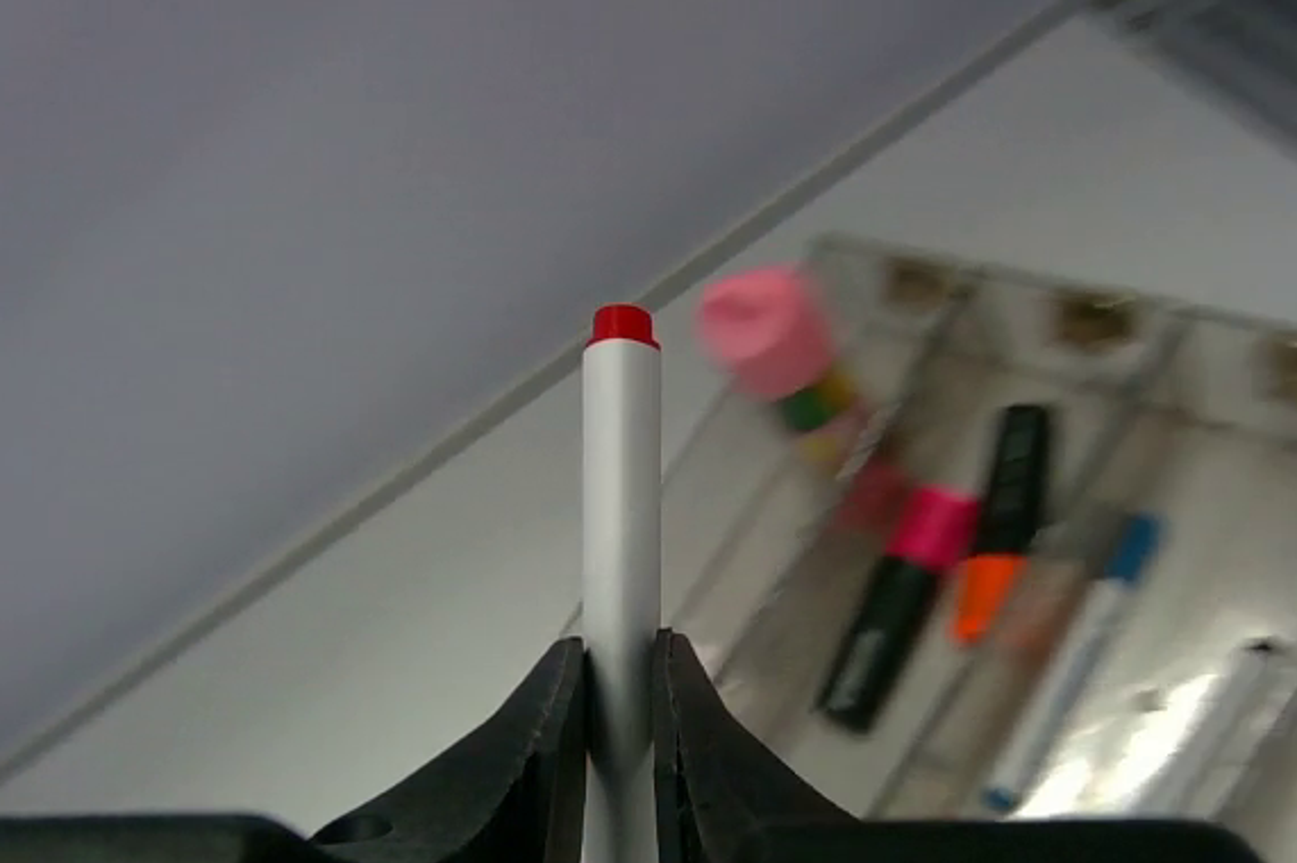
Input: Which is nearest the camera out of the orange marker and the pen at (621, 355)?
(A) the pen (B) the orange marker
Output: (A)
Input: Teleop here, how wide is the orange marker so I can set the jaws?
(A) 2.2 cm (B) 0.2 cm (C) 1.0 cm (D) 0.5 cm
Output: (A)
